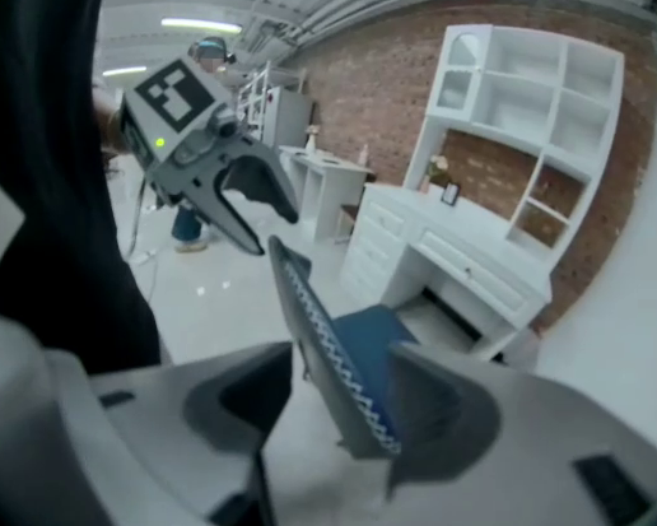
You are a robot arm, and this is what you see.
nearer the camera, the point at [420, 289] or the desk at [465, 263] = The desk at [465, 263].
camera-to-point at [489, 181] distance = 0.951m.
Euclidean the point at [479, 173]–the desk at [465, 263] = 0.826m.
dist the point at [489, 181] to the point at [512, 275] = 0.833m.
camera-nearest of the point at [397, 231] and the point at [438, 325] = The point at [397, 231].
